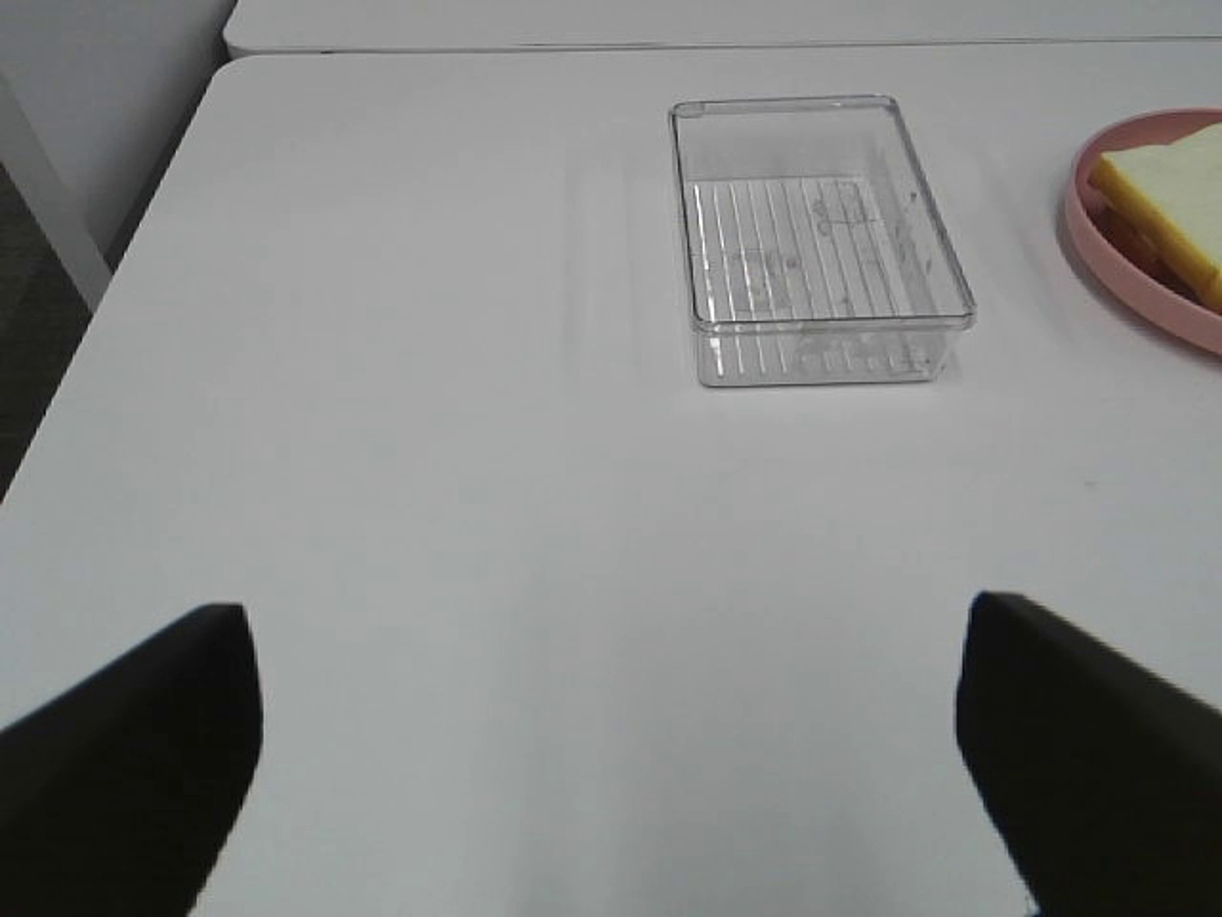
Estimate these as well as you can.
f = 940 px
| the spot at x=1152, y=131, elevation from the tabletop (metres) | 0.02 |
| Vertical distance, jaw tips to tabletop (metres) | 0.24 |
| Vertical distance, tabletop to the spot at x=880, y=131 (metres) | 0.04 |
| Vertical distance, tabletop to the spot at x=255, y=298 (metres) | 0.00 |
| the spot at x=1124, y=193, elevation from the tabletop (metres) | 0.03 |
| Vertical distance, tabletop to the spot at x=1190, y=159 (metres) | 0.04 |
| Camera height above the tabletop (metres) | 0.35 |
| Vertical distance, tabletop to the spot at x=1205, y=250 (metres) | 0.03 |
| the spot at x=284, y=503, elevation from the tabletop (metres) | 0.00 |
